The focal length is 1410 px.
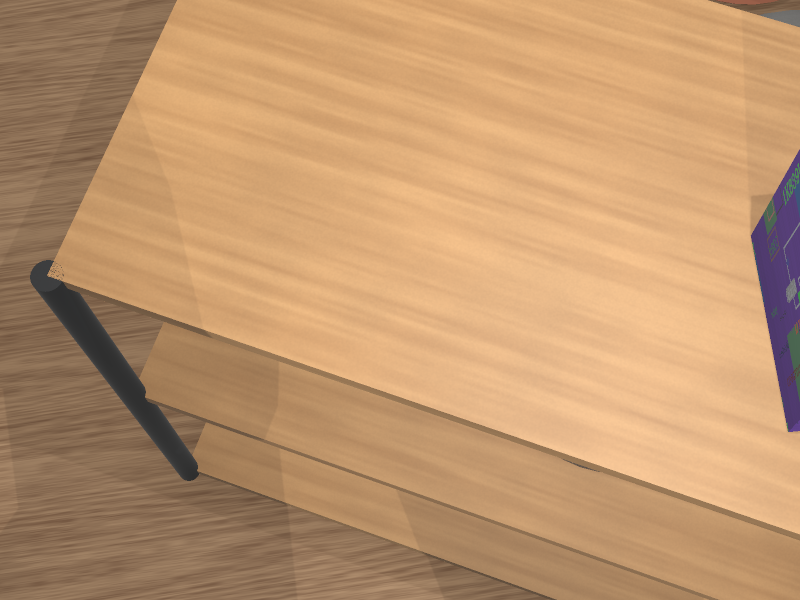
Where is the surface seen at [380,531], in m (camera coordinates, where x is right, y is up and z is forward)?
(-0.009, -0.113, 0.686)

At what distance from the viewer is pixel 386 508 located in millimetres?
690

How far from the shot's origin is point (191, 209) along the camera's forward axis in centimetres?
45.1

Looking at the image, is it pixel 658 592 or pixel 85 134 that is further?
pixel 85 134

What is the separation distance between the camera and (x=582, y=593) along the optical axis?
0.67 meters

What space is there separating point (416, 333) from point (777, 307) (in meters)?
0.11

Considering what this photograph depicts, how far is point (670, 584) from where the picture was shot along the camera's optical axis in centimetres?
54.5

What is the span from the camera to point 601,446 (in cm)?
42.2

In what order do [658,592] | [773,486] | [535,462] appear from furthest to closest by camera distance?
[658,592] > [535,462] > [773,486]

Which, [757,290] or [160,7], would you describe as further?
[160,7]

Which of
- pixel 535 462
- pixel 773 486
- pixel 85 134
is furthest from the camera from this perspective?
pixel 85 134

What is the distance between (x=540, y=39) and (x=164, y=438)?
0.26 meters

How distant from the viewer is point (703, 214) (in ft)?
1.46

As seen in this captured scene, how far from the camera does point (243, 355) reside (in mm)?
576

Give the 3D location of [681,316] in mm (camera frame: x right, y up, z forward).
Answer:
(87, -5, 435)

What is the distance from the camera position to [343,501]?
0.69 meters

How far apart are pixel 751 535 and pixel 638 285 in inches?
6.20

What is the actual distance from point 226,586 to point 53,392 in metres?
0.14

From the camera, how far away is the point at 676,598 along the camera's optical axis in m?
0.67

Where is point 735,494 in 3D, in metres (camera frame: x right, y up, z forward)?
(0.099, -0.057, 0.416)

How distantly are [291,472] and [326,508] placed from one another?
2.5 cm

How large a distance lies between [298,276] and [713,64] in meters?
0.15

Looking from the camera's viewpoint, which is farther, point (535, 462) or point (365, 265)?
point (535, 462)
